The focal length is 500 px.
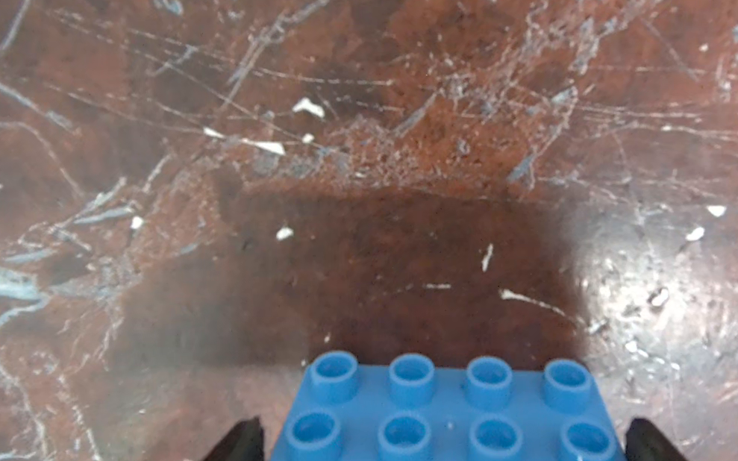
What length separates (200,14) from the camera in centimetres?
9.5

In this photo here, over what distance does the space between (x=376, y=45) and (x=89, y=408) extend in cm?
10.4

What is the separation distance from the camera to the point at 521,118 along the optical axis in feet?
0.302

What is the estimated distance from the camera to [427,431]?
0.299 feet

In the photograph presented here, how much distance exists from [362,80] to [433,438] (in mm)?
63

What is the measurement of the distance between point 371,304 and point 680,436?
0.252ft

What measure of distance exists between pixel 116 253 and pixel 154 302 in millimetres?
13

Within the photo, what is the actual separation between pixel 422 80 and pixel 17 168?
85mm

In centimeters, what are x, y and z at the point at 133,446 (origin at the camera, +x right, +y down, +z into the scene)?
(-5.5, 4.7, 13.6)

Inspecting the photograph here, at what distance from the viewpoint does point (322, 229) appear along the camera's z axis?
0.107 metres

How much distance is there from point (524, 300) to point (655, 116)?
0.044m

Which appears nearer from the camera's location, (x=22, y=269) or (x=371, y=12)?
(x=371, y=12)

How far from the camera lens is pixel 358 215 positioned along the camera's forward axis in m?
0.105

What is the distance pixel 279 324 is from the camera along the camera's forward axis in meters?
0.117

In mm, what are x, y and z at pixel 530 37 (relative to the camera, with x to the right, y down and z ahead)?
(30, -33, 86)

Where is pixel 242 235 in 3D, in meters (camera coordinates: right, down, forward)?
(-0.025, 0.000, 0.111)

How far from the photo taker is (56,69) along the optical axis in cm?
10.4

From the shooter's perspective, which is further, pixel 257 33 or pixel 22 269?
pixel 22 269

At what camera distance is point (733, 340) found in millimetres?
102

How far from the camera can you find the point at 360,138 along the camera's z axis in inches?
3.88

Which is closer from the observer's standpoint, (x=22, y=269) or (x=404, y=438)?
(x=404, y=438)
